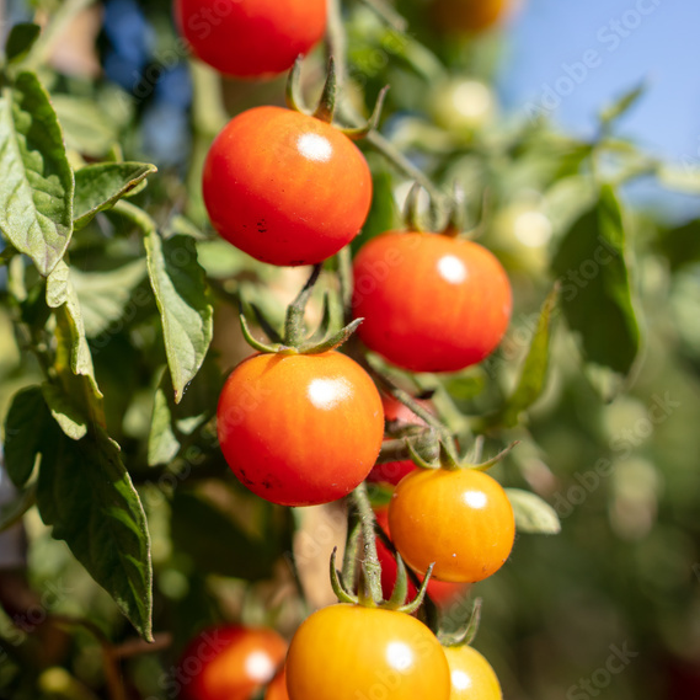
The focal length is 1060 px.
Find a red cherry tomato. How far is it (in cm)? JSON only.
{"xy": [286, 186], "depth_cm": 19.0}
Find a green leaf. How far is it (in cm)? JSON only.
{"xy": [99, 518], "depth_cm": 19.5}
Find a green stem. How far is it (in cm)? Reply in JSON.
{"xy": [368, 545], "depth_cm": 18.1}
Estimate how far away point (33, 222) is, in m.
0.19
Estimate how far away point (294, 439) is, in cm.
18.1
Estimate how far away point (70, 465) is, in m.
0.20
